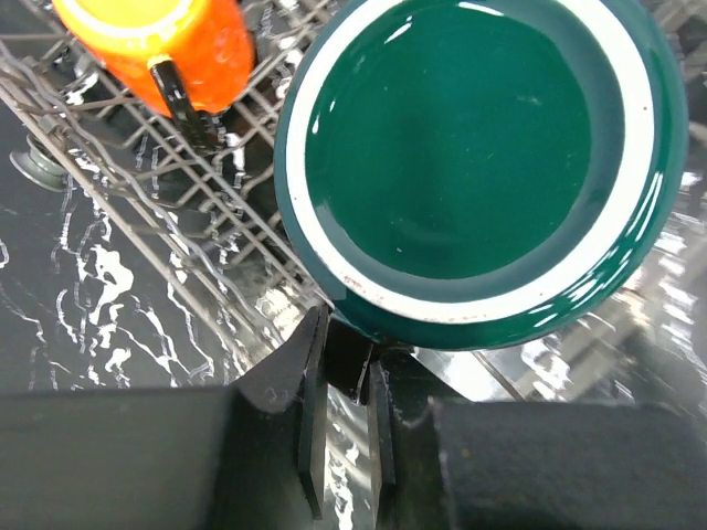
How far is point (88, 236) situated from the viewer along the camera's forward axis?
31.8 cm

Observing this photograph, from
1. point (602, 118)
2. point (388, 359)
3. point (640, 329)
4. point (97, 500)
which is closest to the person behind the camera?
point (97, 500)

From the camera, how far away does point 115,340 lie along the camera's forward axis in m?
0.32

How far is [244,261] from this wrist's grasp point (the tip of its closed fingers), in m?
0.18

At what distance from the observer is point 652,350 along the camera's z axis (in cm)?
29.7

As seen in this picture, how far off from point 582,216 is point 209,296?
280 mm

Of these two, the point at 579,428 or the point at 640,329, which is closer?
the point at 579,428

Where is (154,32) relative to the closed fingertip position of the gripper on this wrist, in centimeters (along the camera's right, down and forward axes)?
(-9.7, -13.5, 6.0)

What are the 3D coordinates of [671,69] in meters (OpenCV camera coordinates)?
(0.055, -0.035, 0.075)

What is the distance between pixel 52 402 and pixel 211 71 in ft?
0.84

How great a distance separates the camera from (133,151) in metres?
0.31

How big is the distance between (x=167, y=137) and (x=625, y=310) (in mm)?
346

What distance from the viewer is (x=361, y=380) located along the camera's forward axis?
0.11 meters

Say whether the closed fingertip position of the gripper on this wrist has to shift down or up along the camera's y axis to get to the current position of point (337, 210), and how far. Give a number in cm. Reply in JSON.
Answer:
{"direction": "up", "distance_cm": 3.2}

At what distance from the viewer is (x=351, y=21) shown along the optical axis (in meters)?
0.09

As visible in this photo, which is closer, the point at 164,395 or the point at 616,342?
the point at 164,395

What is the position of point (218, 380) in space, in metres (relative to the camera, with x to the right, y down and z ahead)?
(-0.101, 0.082, 0.317)

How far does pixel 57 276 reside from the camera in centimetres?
32.1

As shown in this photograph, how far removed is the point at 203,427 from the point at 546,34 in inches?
3.39

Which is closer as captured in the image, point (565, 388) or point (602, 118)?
point (602, 118)

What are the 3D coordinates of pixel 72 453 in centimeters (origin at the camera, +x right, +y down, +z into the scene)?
(-2.1, 1.3, 3.1)

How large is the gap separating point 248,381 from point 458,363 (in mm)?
243

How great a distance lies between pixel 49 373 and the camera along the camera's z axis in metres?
0.33

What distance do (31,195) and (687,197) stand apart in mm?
472

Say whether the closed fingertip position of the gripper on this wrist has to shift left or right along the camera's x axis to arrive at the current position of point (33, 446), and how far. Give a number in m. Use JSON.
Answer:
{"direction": "left", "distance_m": 0.022}

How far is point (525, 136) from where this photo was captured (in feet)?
0.27

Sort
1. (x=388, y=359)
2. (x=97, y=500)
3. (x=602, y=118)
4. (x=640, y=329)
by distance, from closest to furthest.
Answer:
(x=97, y=500) < (x=602, y=118) < (x=388, y=359) < (x=640, y=329)
